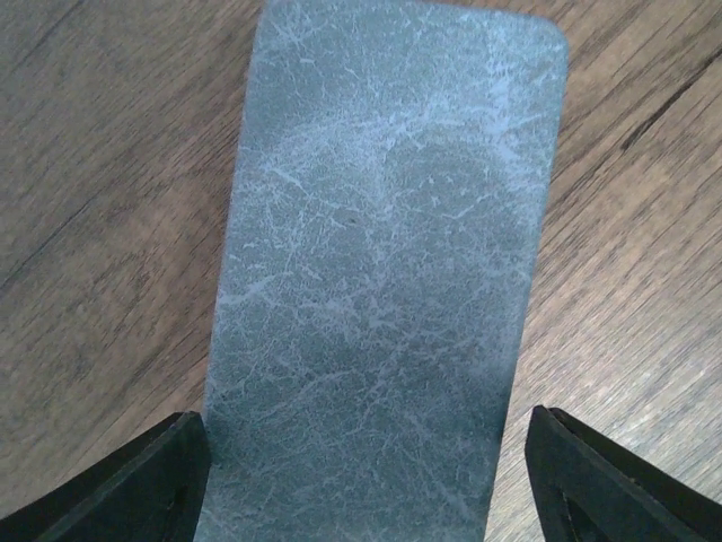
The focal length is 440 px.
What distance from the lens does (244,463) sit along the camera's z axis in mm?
95

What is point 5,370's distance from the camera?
0.449ft

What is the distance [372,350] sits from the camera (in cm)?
9.2

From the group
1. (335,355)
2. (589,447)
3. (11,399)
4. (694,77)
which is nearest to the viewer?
(589,447)

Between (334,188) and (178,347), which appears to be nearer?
(334,188)

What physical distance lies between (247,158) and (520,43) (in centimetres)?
6.0

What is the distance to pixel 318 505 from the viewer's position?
95 mm

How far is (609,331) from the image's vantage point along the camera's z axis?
12.1cm

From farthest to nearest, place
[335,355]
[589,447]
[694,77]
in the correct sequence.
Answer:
[694,77] → [335,355] → [589,447]

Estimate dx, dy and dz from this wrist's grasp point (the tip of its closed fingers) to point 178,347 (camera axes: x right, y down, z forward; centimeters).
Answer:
(-5.7, -1.3, 3.7)

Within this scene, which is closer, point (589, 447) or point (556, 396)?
point (589, 447)

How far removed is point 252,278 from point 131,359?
67 millimetres

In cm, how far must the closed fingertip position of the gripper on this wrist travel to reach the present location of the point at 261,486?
2.6

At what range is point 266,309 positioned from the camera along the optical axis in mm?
93

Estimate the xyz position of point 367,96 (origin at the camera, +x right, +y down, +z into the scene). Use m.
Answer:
(0.000, -0.036, 0.089)

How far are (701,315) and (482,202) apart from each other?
0.259 feet

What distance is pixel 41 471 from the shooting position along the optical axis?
138 millimetres

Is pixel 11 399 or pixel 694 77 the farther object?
pixel 11 399

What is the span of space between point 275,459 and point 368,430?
0.021 meters

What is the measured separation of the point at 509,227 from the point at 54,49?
14.0 centimetres

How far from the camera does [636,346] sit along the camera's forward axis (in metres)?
0.121

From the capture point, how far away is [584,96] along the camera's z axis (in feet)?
0.389

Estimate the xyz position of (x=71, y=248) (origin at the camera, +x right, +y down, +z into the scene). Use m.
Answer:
(-0.089, -0.008, 0.133)

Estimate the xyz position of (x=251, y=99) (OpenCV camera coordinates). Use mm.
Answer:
(-24, -36, 91)

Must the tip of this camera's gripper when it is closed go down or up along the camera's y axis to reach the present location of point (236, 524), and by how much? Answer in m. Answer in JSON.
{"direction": "down", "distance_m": 0.020}

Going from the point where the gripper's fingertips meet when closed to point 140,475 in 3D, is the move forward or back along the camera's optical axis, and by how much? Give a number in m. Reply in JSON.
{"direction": "back", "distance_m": 0.027}
